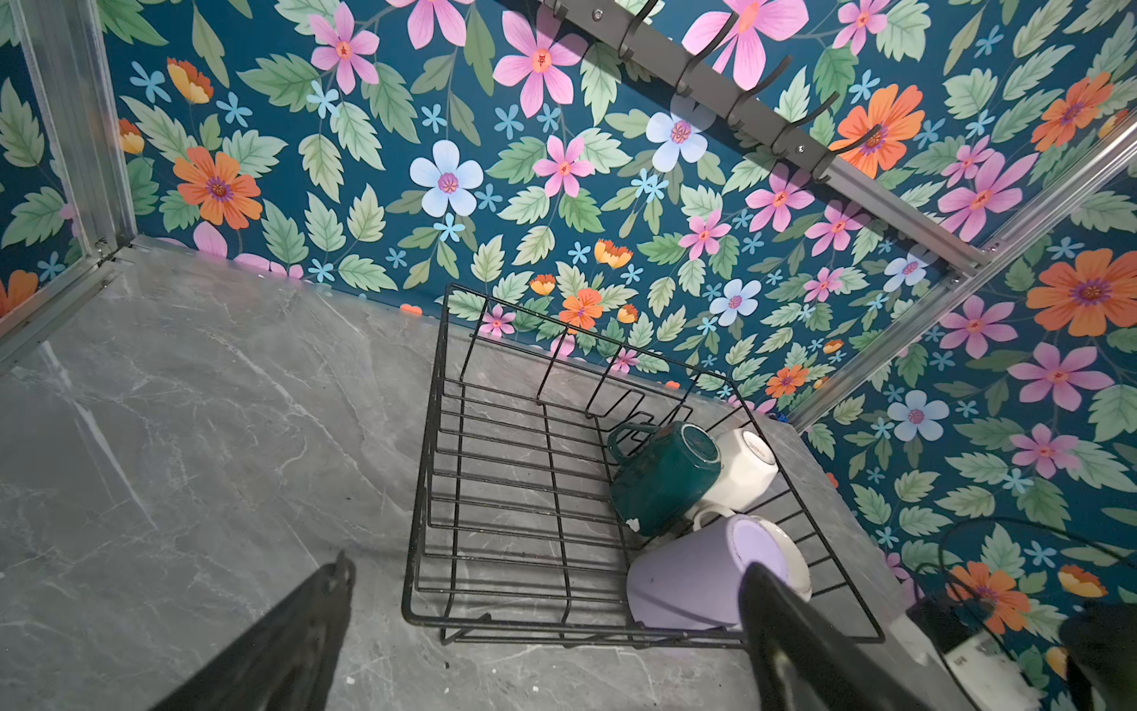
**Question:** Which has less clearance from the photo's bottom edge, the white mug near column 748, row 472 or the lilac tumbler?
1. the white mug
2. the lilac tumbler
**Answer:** 2

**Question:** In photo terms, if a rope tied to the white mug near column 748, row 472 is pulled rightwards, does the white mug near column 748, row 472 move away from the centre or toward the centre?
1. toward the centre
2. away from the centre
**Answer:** 2

